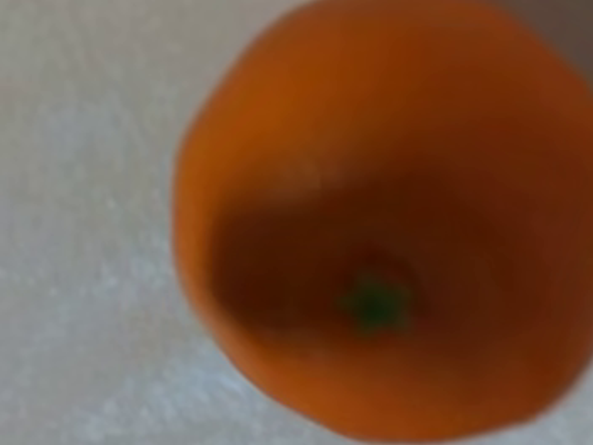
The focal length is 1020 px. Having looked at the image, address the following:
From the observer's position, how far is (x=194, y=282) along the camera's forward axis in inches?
6.07

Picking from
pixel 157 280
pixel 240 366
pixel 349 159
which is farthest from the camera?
pixel 157 280

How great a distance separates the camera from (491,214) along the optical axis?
0.139 m

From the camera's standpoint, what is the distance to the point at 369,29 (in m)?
0.143

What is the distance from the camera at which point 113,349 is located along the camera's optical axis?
229 mm

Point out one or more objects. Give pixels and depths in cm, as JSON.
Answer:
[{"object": "fruit", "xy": [403, 214], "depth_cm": 13.8}]

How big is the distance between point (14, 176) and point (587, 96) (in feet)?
0.390

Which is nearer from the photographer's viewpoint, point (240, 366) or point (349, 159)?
point (349, 159)

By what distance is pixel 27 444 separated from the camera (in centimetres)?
24.5

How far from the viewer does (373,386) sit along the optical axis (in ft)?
0.492

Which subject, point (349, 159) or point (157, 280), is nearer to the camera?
point (349, 159)

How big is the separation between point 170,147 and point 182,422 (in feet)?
0.219

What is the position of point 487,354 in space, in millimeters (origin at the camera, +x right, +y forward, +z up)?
(27, 145, -19)

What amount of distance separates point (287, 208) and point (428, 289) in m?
0.022

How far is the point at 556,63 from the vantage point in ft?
0.502

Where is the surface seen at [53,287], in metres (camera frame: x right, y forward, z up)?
(-0.052, 0.224, -0.014)

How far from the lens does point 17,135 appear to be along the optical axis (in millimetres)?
210

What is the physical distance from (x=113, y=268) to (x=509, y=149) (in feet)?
0.351
